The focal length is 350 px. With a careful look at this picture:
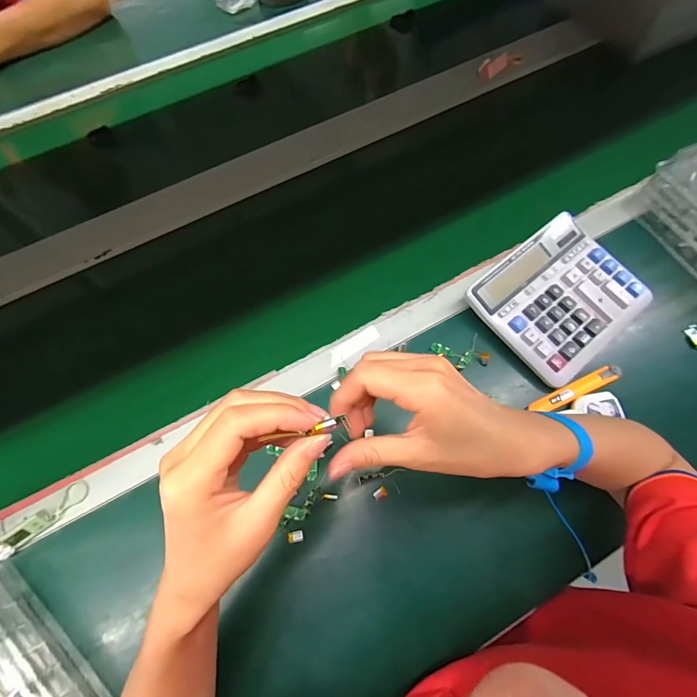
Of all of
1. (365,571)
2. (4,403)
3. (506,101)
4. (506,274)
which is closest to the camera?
(365,571)

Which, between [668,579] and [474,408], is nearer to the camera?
[474,408]

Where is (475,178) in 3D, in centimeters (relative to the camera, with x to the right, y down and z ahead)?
(35.9, -47.7, 99.4)

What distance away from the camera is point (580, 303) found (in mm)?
428

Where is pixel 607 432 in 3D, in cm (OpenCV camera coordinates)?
(23.5, 7.7, 32.0)

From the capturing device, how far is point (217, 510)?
17.3 centimetres

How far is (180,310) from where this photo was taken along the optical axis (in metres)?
0.951

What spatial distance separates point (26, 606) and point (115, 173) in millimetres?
924

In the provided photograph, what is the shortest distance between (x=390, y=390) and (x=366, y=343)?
244mm

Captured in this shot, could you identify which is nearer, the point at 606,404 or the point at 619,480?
the point at 619,480

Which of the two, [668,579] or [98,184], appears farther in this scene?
[98,184]

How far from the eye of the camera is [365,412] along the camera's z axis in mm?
246

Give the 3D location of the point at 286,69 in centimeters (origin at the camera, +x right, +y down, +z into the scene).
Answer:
(-17.6, -79.5, 100.6)

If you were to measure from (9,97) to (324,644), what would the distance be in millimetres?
1134

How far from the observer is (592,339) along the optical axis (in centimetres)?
41.5

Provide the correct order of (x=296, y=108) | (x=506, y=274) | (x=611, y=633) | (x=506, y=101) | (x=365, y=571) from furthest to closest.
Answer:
(x=296, y=108) > (x=506, y=101) > (x=506, y=274) > (x=365, y=571) > (x=611, y=633)

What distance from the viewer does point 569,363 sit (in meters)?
0.408

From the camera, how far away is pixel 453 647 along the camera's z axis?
33.7cm

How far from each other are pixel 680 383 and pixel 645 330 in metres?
0.071

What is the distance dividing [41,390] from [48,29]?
74.6 centimetres

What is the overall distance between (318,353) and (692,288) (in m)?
0.509

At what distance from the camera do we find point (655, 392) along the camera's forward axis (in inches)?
17.47

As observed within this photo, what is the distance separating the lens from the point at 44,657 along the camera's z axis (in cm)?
32.2
